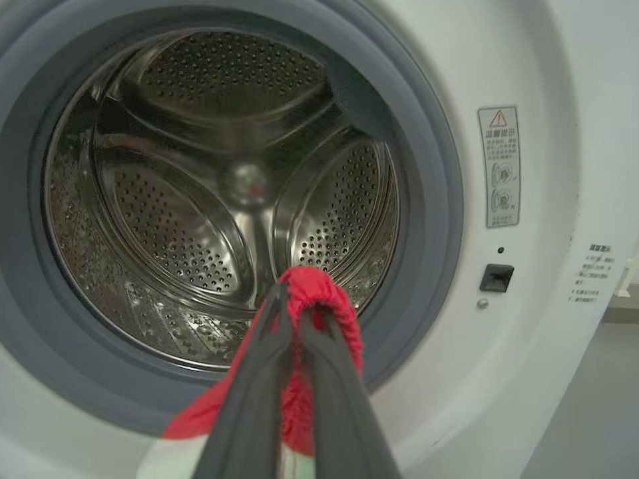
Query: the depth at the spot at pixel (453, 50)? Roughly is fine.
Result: 18 cm.
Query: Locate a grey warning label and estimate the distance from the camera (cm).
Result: (499, 165), 21 cm
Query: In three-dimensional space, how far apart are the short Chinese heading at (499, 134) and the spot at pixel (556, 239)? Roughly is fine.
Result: About 8 cm, straight-line.
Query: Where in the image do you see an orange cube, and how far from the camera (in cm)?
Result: This photo doesn't show any orange cube.
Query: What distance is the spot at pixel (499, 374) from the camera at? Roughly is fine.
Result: I'd estimate 26 cm.
